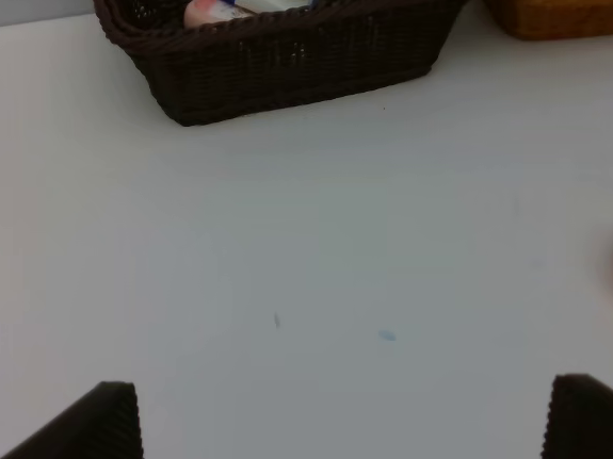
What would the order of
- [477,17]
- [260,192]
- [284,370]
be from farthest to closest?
[477,17], [260,192], [284,370]

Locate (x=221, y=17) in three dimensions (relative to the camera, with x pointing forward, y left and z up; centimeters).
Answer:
(55.7, 7.2, 18.0)

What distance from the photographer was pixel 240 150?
20.58 inches

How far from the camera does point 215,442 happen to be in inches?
14.95

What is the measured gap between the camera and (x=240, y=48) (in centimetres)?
47.5

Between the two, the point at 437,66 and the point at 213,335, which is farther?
the point at 437,66

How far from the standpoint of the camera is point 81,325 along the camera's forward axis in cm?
42.6

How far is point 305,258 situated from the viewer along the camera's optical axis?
0.46 metres

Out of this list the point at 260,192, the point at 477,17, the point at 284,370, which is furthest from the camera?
the point at 477,17

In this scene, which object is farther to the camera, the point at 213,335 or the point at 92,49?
the point at 92,49

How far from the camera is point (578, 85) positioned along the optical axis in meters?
0.57

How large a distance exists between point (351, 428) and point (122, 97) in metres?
0.34

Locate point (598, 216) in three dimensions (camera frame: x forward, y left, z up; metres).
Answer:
(0.483, -0.217, 0.009)

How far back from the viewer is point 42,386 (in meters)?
0.40

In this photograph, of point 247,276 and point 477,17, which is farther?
point 477,17

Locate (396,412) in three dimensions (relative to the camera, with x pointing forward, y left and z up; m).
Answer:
(0.391, -0.054, -0.111)

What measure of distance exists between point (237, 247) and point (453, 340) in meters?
0.16

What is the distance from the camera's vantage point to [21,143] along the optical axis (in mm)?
524

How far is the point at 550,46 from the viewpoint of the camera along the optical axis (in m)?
0.60

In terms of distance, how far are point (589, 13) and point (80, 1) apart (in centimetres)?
46.6

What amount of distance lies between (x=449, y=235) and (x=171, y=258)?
0.20 meters

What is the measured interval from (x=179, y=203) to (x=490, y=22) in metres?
0.35

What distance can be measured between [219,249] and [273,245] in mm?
39
